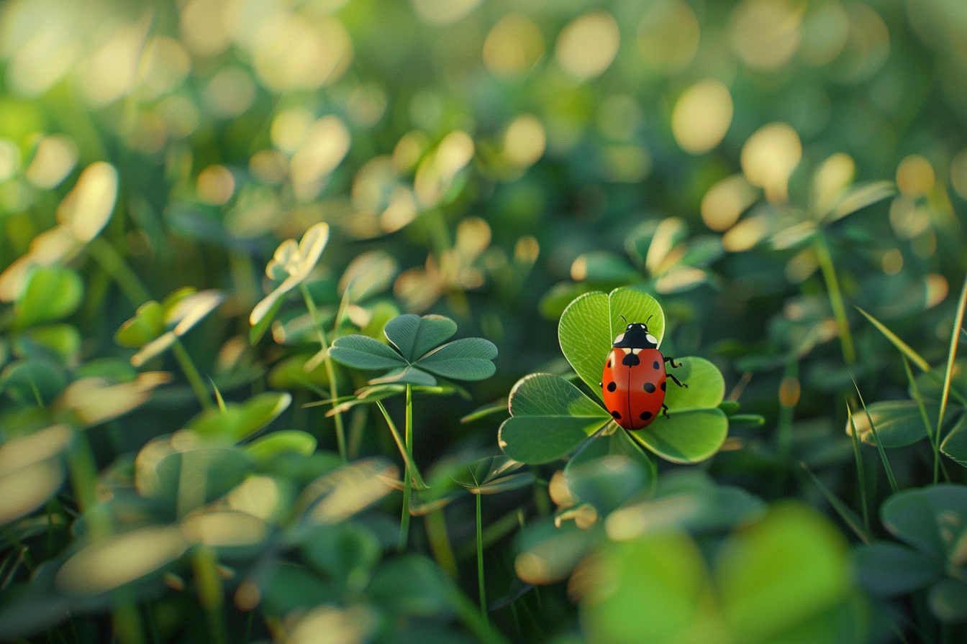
length (the clover leaf seen at <582, 415>) (mm): 16
greater camera distance (the sunlit leaf seen at <119, 560>, the green stem seen at <328, 371>): green stem
the ladybug shell camera depth (mm): 53
Distance (the clover leaf seen at <582, 415>, the sunlit leaf seen at <119, 560>) (mm): 33
